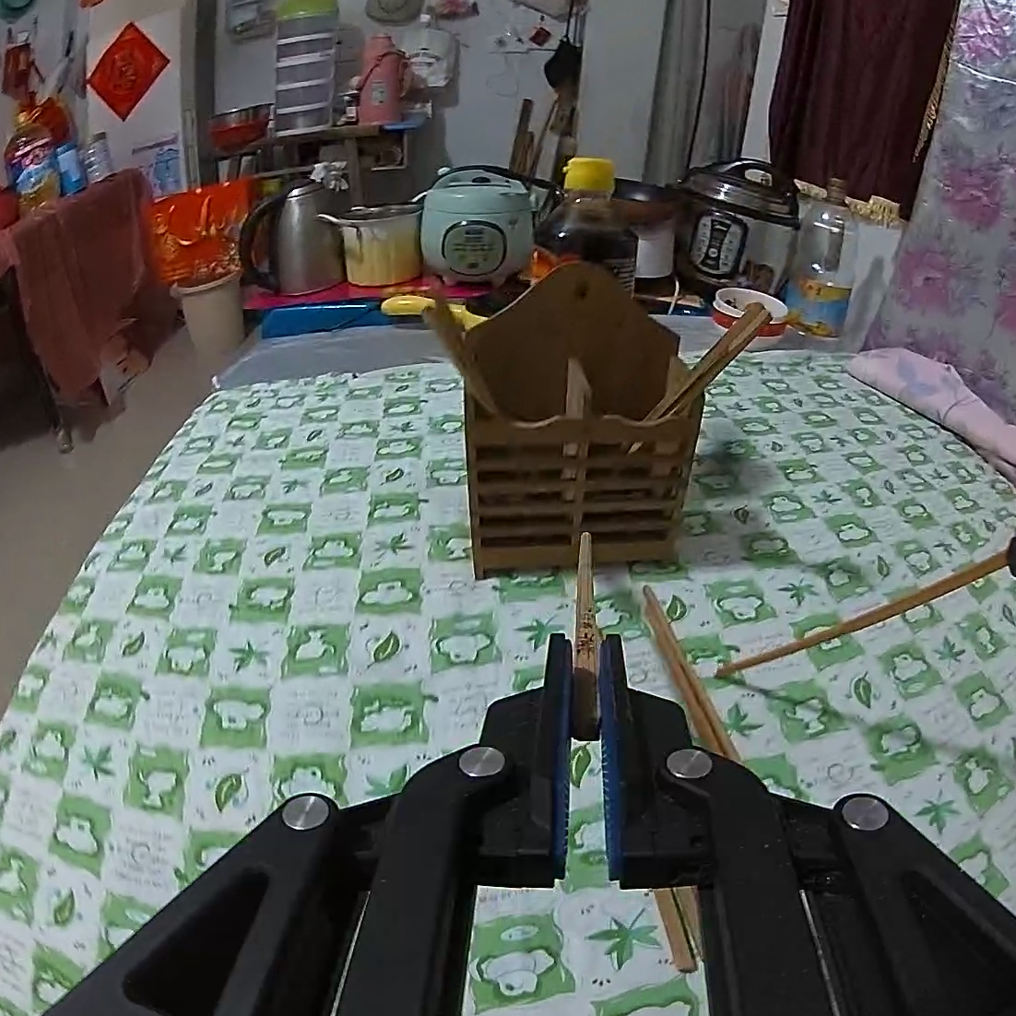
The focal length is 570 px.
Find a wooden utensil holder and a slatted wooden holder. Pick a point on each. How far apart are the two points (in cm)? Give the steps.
Wooden utensil holder: at (570, 475), depth ≈ 35.7 cm
Slatted wooden holder: at (574, 366), depth ≈ 35.8 cm
Offset in the image plane ≈ 7.1 cm
Depth offset = 35.8 − 35.7 = 0.1 cm
Distance = √(offset in the image plane² + depth offset²) = √(7.1² + 0.1²) = 7.1 cm
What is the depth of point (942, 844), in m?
0.227
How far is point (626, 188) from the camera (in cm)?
102.2
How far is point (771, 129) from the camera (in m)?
1.002
